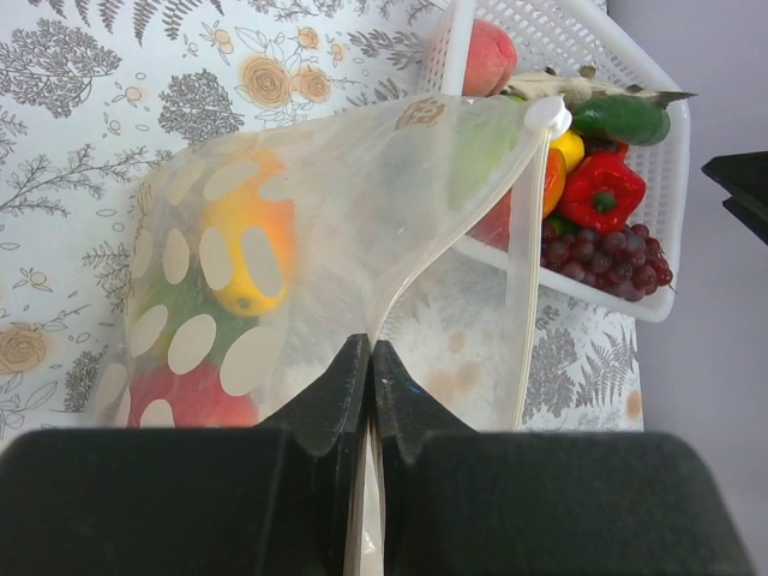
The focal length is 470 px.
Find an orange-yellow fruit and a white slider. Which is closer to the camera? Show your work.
Orange-yellow fruit: at (250, 292), depth ~ 19.5 cm
White slider: at (547, 117), depth ~ 16.4 cm
Depths: 16.4 < 19.5
Closer to the camera: white slider
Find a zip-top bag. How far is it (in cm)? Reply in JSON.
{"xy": [348, 204], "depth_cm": 19.1}
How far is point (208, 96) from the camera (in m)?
0.341
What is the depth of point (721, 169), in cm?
32.3
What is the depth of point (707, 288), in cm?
61.9
